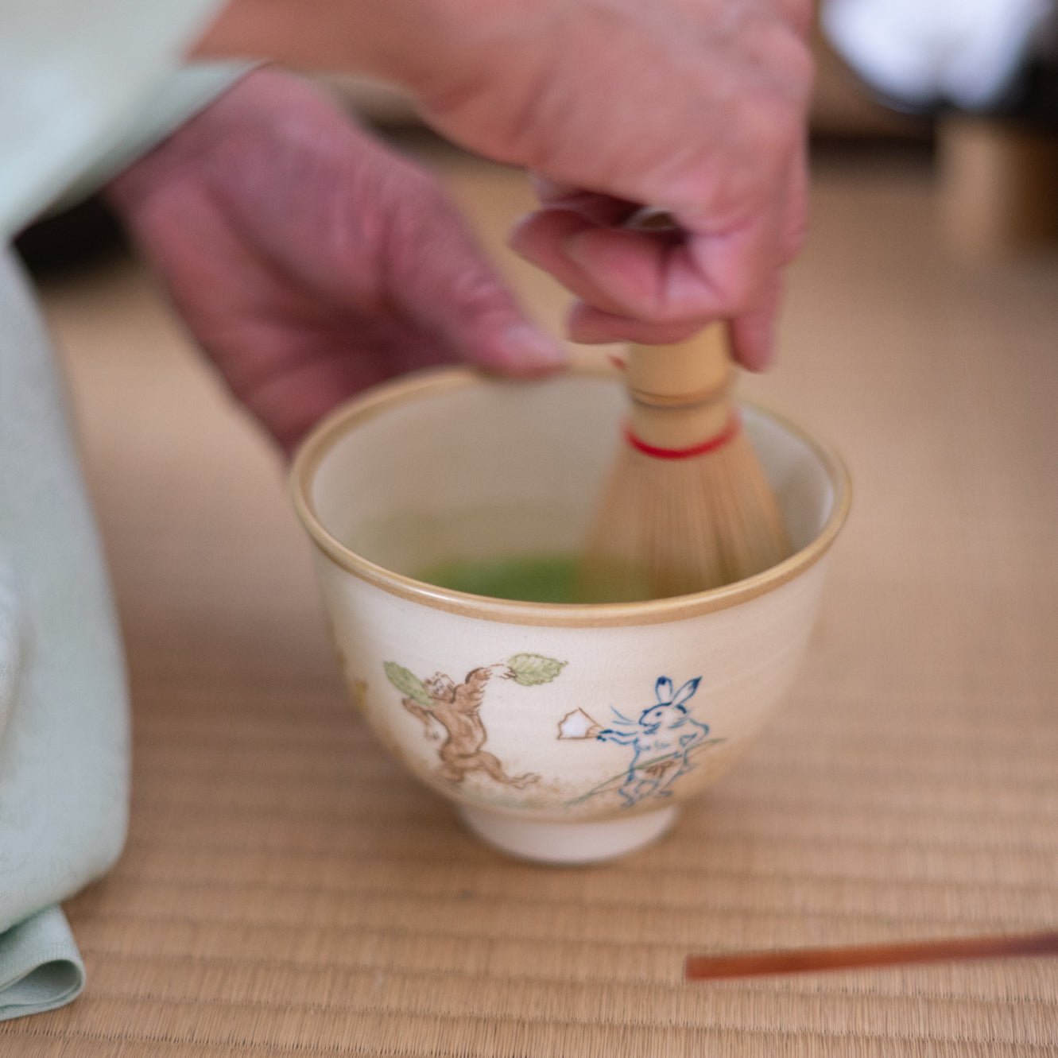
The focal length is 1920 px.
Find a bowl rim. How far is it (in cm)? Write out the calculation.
Position in the image: (517, 606)
Edges: (289, 479), (818, 560)
Apparent size = √((818 − 289)² + (560 − 479)²) = 535 px
True size ≈ 11.0 cm
Depth = focal length × true size ÷ apparent size = 1920 × 11.0 ÷ 535 = 39.5 cm
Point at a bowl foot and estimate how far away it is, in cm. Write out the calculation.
Position in the image: (569, 835)
Edges: (474, 833), (673, 822)
Apparent size = √((673 − 474)² + (833 − 822)²) = 199 px
True size ≈ 4.5 cm
Depth = focal length × true size ÷ apparent size = 1920 × 4.5 ÷ 199 = 43.4 cm
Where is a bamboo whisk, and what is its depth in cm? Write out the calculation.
Position in the image: (683, 482)
Edges: (668, 597), (706, 328)
Apparent size = √((706 − 668)² + (597 − 328)²) = 272 px
True size ≈ 6.1 cm
Depth = focal length × true size ÷ apparent size = 1920 × 6.1 ÷ 272 = 43.1 cm
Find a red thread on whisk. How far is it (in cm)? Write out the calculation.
Position in the image: (689, 451)
Edges: (635, 449), (738, 432)
Apparent size = √((738 − 635)² + (449 − 432)²) = 104 px
True size ≈ 2.4 cm
Depth = focal length × true size ÷ apparent size = 1920 × 2.4 ÷ 104 = 44.3 cm
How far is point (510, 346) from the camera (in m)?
0.48
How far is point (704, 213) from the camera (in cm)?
36.9
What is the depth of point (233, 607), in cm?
53.4
